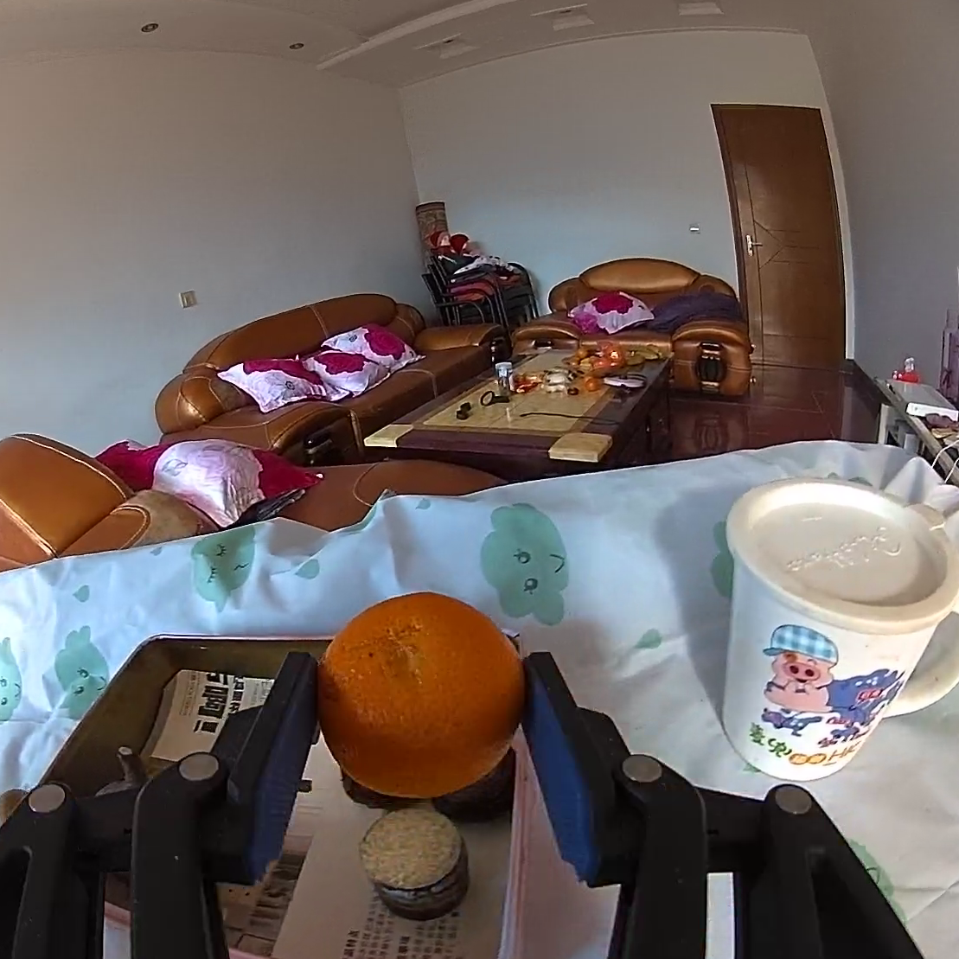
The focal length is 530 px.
Question: Sweeping across the picture rightward, which of the white cartoon mug or the dimpled orange at (420, 683) gets touched first?
Answer: The dimpled orange.

Question: If the dimpled orange at (420, 683) were mistakenly moved to exactly where the white cartoon mug is, would it shift to the left or right?
Answer: Right.

Question: If someone accidentally deleted half the image and the part of the white cloth at (636, 546) survived, which half went, right or left?
Answer: Left.

